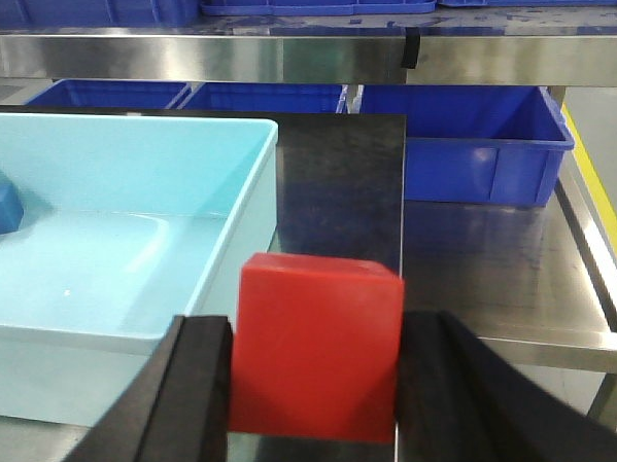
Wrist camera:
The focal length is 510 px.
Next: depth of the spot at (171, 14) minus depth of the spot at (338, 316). About 56.9 centimetres
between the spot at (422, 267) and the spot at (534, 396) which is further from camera The spot at (422, 267)
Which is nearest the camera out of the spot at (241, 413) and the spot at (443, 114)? The spot at (241, 413)
